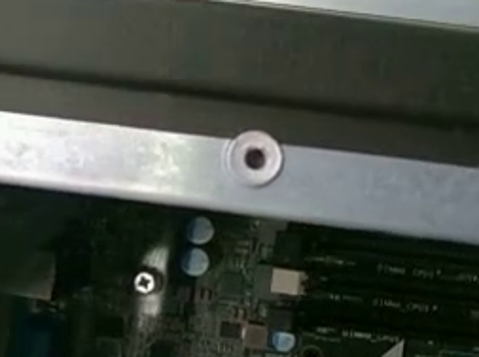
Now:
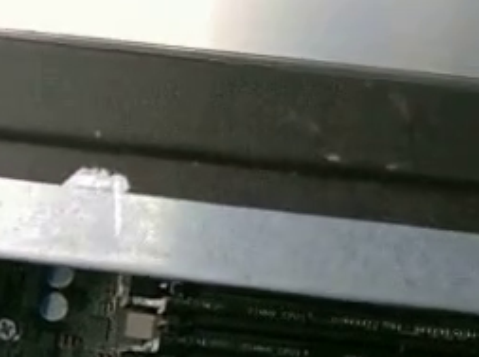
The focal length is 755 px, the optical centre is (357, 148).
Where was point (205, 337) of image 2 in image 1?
[338, 292]
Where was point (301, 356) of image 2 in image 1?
[431, 311]
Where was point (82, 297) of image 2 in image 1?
[216, 252]
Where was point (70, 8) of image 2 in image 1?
out of view
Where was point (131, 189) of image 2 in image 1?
out of view
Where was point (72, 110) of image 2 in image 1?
out of view
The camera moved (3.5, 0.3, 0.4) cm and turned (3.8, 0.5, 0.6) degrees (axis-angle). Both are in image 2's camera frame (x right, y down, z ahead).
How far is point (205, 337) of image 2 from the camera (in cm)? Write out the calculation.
Same point in image 1: (338, 292)
Lens distortion: small
Without the rotation = (338, 292) rotated by (-3.8, -0.5, -0.6) degrees = (333, 345)
Shift in x = 333 - 205 = 128 px
Pixels from centre = 333 - 357 = -24 px
Depth = (focal length · move right - pixels from centre · move ahead) / shift = (755 · 3.5 - (-24) · 0.4) / 128 = (2642.5 - (-9.6)) / 128 = 2652.1 / 128 = 20.7 cm
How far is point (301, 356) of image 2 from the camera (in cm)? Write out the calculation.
Same point in image 1: (431, 311)
Lens distortion: small
Without the rotation = (431, 311) rotated by (-3.8, -0.5, -0.6) degrees = (428, 363)
Shift in x = 428 - 301 = 127 px
Pixels from centre = 428 - 357 = 71 px
Depth = (focal length · move right - pixels from centre · move ahead) / shift = (755 · 3.5 - 71 · 0.4) / 127 = (2642.5 - 28.4) / 127 = 2614.1 / 127 = 20.6 cm
